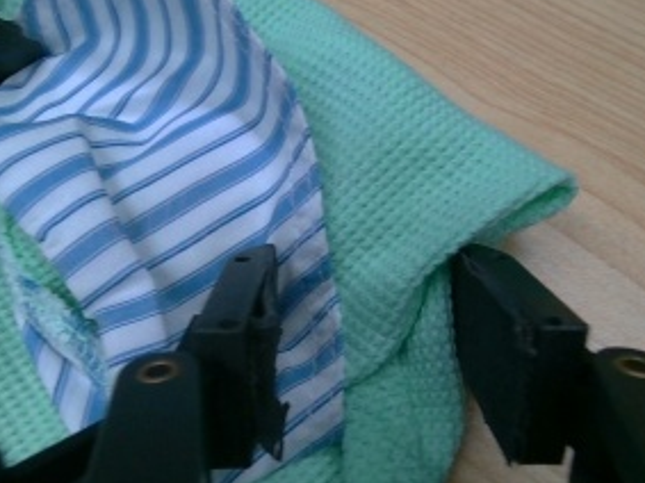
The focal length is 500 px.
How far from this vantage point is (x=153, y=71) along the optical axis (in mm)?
112

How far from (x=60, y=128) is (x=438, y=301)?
78 mm

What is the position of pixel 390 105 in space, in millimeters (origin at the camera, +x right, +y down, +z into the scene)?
(14, -27, 99)

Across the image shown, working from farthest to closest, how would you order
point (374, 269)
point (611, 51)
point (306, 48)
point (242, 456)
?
1. point (611, 51)
2. point (306, 48)
3. point (374, 269)
4. point (242, 456)

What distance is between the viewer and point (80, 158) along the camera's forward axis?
0.296 ft

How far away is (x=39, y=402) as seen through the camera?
89mm

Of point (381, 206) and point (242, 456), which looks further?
point (381, 206)

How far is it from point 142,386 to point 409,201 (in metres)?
0.055

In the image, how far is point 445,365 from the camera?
87 millimetres

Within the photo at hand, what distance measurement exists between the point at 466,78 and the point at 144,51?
3.34 inches

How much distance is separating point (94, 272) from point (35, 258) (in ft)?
0.050

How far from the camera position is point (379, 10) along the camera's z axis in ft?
0.498

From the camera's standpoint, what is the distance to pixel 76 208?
85mm

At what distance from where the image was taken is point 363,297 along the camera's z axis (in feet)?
0.290

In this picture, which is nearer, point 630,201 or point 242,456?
point 242,456

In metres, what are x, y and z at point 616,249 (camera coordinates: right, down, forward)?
(0.069, 0.002, 0.116)

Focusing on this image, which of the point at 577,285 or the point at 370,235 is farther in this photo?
the point at 577,285

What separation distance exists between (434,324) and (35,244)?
0.074m

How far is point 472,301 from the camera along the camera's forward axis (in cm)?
8.2

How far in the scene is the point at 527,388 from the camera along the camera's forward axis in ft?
0.219

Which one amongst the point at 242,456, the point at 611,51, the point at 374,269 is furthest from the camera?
the point at 611,51

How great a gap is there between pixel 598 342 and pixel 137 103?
0.115 meters

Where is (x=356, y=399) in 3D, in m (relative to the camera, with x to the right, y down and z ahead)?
(0.006, 0.028, 0.086)
